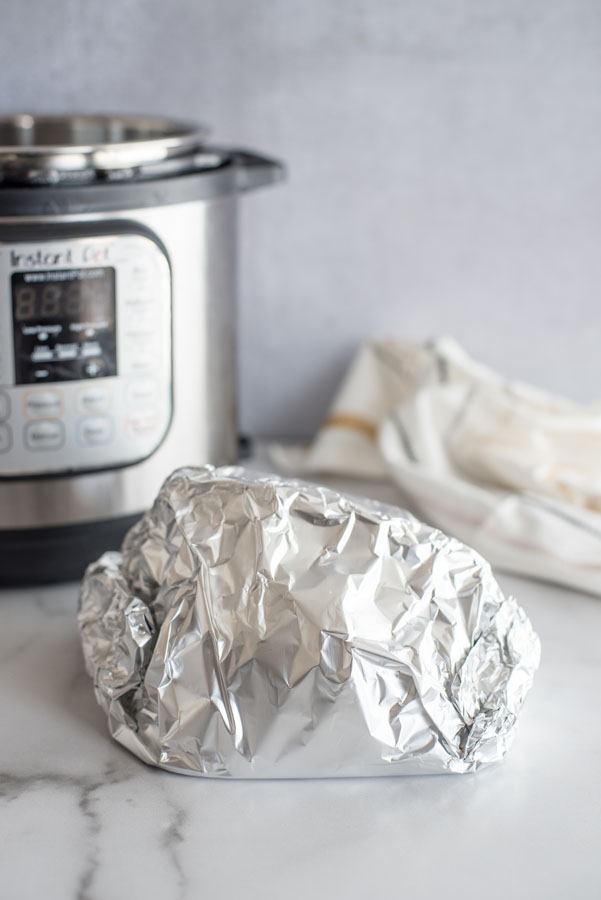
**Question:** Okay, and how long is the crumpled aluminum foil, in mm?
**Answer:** I'd guess 223 millimetres.

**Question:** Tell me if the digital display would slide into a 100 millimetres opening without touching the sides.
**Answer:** Yes

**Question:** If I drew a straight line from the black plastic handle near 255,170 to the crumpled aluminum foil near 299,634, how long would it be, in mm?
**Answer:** Close to 327 millimetres.

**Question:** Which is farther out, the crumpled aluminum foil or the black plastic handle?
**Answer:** The black plastic handle is the more distant one.

